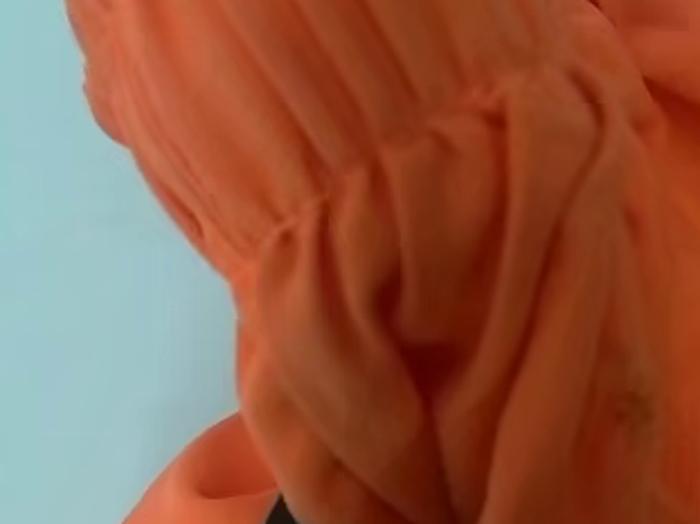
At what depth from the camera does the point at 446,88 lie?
0.208 ft

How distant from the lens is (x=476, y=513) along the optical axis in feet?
0.198

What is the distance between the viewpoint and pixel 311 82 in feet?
0.209

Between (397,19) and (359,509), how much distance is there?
0.034 m

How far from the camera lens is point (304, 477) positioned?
0.062 m

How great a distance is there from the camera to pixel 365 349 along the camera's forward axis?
6.0cm

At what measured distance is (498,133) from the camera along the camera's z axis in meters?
0.062

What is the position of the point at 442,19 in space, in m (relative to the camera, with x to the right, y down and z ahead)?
(0.006, -0.017, 0.064)

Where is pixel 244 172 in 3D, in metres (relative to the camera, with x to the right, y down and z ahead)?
(-0.008, -0.007, 0.066)

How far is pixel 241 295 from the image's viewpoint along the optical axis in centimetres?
6.6

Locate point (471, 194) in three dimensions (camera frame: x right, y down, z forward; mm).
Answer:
(8, -4, 60)

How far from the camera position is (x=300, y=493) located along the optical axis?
0.206 ft

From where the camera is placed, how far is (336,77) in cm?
6.3
